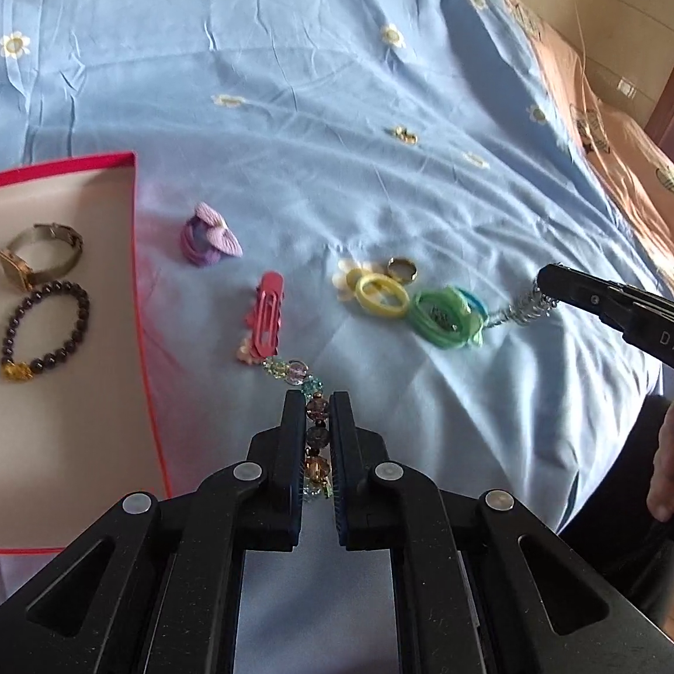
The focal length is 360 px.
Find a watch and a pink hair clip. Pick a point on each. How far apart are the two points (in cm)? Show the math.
Watch: pixel (18, 273), depth: about 17.0 cm
Pink hair clip: pixel (207, 238), depth: about 22.4 cm
Difference across the image: about 12.0 cm
Depth difference = 22.4 - 17.0 = 5.4 cm
Distance = sqrt(difference across the image^2 + depth difference^2) = sqrt(12.0^2 + 5.4^2) = 13.2 cm
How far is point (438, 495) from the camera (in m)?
0.069
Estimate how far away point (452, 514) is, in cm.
6.8
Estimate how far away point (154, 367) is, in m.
0.177
